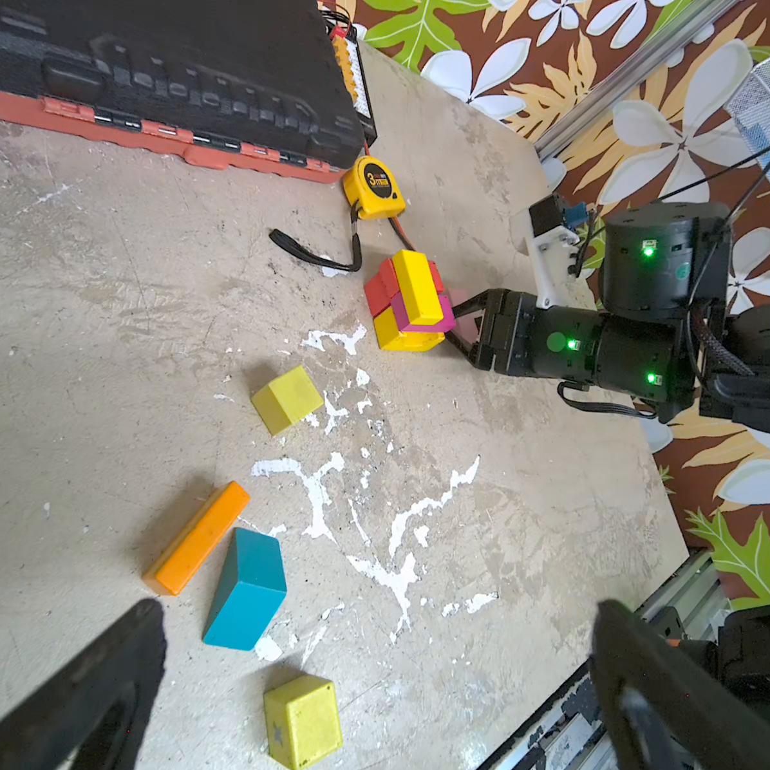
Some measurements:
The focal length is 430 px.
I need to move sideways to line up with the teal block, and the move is 6.8cm to the left.
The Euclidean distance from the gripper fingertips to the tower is 28.2cm.
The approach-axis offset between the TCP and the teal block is 9.9cm.
